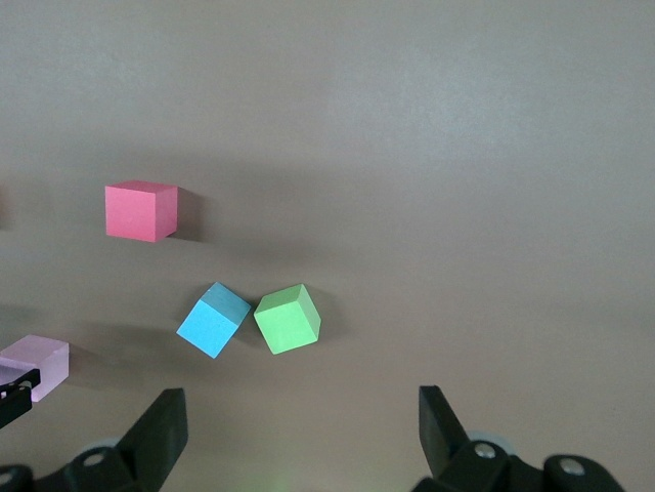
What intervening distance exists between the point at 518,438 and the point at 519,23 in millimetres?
546

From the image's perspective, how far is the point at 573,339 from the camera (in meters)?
0.525

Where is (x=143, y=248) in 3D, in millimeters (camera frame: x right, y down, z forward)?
(-250, 1, 531)

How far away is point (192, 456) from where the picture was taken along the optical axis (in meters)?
0.622

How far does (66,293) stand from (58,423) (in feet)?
0.753

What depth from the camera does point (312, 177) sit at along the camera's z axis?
49.0 centimetres

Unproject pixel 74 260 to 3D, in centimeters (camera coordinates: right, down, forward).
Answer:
(-35.3, 1.8, 54.3)

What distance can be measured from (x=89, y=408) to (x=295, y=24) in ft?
2.051

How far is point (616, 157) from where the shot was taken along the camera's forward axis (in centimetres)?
46.0

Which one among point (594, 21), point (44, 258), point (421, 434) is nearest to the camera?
point (421, 434)

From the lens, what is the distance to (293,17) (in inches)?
17.43

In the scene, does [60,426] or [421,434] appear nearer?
[421,434]

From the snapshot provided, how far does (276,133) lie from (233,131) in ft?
0.173

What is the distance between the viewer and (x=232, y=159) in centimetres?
49.0

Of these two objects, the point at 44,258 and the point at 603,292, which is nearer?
the point at 603,292

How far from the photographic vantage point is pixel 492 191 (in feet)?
1.575

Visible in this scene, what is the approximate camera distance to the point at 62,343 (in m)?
0.575

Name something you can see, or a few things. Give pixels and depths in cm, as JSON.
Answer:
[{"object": "red block", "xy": [141, 211], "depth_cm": 45.4}, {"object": "light blue block", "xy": [213, 321], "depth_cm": 48.5}]
